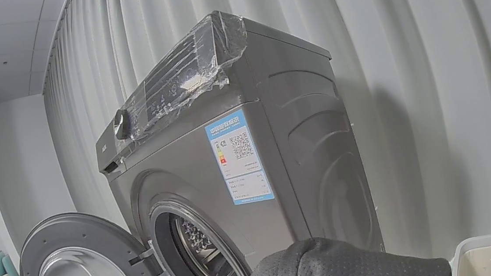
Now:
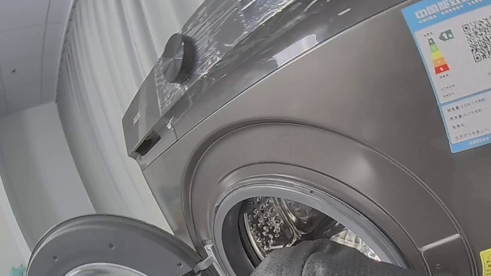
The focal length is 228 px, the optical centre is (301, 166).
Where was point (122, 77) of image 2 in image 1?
[104, 85]
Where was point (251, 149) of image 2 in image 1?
[162, 184]
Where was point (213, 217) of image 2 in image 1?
[149, 221]
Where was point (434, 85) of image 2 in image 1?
[221, 169]
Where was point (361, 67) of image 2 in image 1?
[193, 154]
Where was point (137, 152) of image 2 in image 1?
[105, 170]
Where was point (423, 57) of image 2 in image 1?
[215, 154]
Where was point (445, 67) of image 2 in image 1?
[224, 160]
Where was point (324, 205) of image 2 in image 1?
[194, 222]
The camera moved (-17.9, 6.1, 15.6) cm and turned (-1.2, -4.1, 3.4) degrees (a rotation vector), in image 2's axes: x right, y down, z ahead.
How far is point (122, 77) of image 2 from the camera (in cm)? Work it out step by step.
In image 1: (104, 85)
Lens distortion: too large to triangulate
Estimated depth ≈ 123.4 cm
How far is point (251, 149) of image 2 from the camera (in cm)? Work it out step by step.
In image 1: (162, 184)
Lens distortion: too large to triangulate
Estimated depth ≈ 26.0 cm
